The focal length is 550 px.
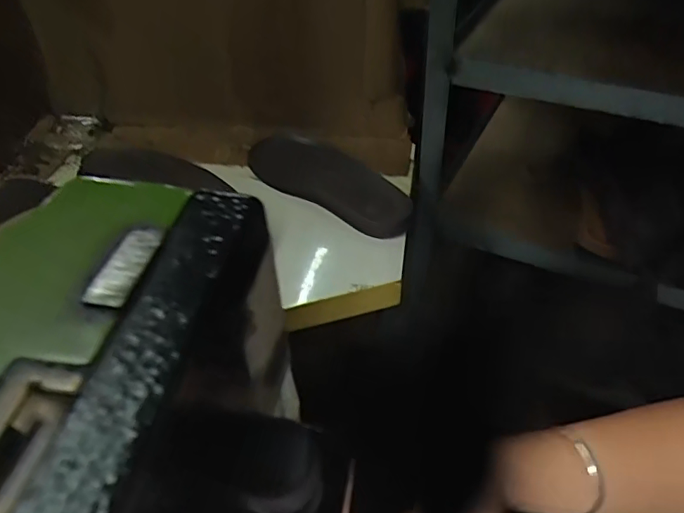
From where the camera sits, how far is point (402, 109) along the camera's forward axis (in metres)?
0.738

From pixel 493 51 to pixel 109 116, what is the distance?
22.06 inches

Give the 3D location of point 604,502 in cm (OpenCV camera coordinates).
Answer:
(17.8, 16.7, 37.0)

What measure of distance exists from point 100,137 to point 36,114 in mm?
99

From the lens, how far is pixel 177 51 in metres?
0.720

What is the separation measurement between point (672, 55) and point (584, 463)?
3.005ft

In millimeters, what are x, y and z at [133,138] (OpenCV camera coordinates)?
(-287, -162, 752)

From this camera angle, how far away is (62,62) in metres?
0.744

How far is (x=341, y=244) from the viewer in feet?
1.991

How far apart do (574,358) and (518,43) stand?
1.489 ft

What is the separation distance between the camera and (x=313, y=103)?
2.498 feet

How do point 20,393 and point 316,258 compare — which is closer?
point 20,393

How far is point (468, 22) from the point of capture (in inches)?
31.45

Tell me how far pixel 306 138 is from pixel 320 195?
102 mm

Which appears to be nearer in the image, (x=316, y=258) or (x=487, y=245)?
(x=316, y=258)

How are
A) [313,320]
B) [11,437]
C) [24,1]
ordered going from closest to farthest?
[11,437]
[313,320]
[24,1]

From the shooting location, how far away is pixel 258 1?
0.696 metres

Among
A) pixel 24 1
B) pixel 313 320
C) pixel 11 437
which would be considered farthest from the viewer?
pixel 24 1

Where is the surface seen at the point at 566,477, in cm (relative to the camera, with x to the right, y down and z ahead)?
(15.1, 14.8, 36.7)

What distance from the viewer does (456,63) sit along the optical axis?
61.4cm

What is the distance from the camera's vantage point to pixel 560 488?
1.205ft

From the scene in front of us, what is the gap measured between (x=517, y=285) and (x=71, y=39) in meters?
0.680

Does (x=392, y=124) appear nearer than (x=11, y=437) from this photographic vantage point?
No
